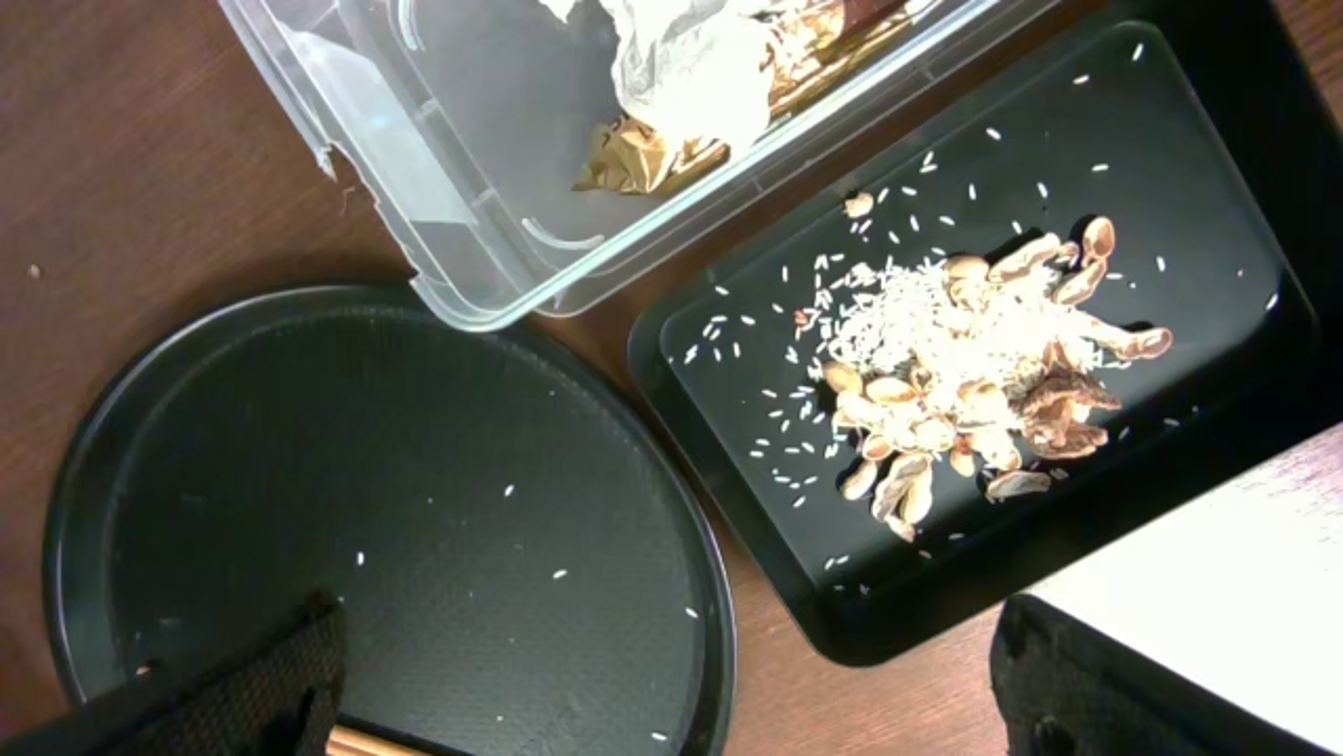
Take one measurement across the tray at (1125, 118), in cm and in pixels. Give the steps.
True size: about 19.4 cm
Edge pixels: (919, 131), (1130, 527)
Size in pixels = sqrt((1130 - 919)^2 + (527 - 131)^2) = 449 px
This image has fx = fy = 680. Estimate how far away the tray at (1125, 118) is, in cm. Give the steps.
Depth = focal length * true size / size in pixels = 680 * 19.4 / 449 = 29.4 cm
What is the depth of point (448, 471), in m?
0.340
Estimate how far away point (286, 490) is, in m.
0.351
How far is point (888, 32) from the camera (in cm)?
27.1
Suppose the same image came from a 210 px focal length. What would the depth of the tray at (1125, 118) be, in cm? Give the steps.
Depth = focal length * true size / size in pixels = 210 * 19.4 / 449 = 9.1 cm
